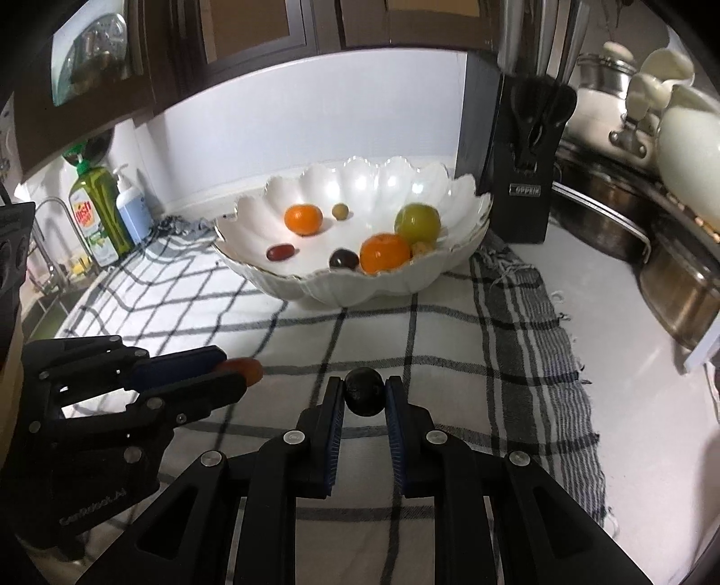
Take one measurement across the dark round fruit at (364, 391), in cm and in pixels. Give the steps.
Real size ≈ 2.3 cm
Edge pixels: (364, 366), (364, 416)
Size in pixels = 416 - 366 = 50 px
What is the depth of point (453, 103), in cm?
33.0
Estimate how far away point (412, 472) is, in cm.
6.8
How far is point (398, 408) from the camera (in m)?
0.097
